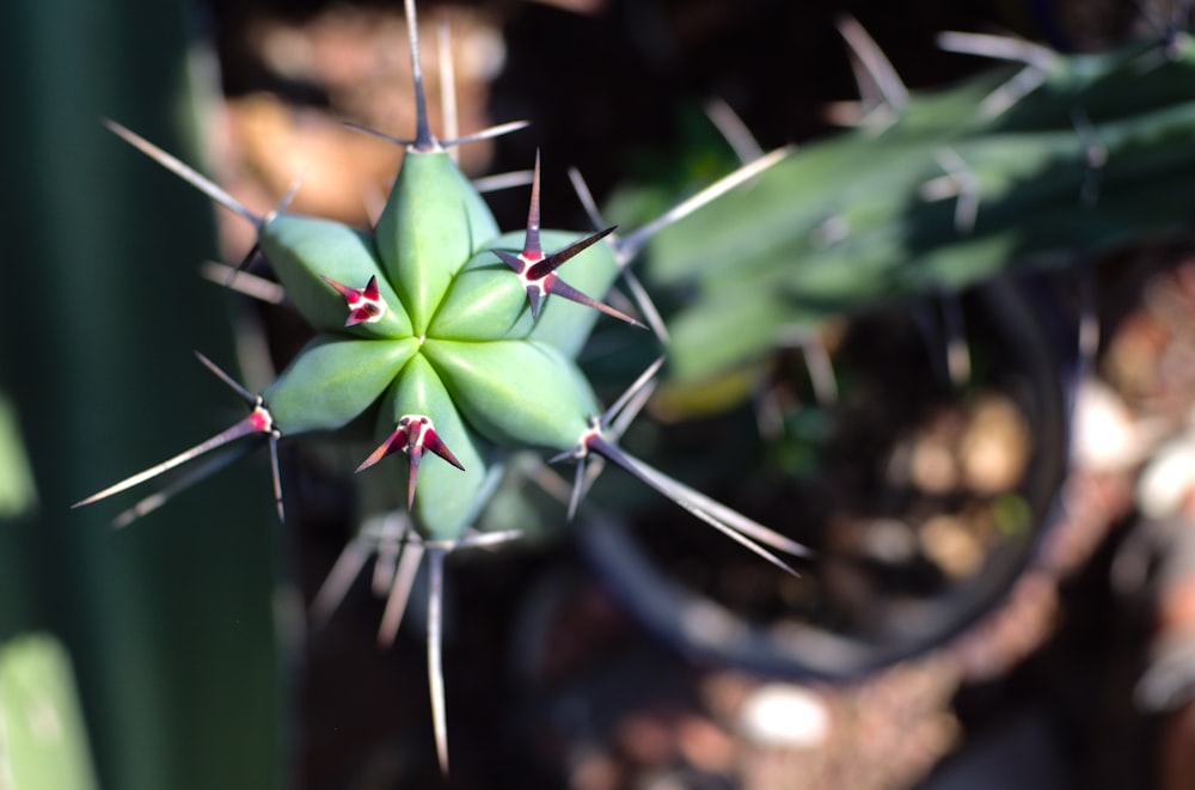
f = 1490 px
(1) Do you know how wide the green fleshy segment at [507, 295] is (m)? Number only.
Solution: 0.019
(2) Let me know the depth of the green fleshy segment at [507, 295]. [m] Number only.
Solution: 0.255
